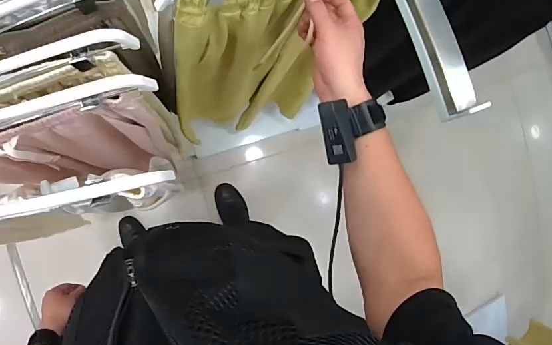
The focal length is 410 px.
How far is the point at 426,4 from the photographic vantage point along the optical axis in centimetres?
28.2

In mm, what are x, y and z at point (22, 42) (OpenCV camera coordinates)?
(-305, -161, 413)

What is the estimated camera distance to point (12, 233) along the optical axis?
579mm

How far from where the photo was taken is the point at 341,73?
18.40 inches

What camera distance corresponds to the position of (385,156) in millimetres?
459

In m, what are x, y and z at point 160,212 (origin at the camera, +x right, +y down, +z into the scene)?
(-0.425, 0.150, 1.471)

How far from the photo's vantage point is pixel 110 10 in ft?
1.398

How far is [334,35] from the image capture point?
0.466 m

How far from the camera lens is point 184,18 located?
430 mm

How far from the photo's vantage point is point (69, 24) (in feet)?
1.375

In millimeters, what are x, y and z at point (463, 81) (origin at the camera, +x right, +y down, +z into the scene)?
(148, -66, 288)

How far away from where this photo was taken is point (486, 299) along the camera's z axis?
5.444 feet
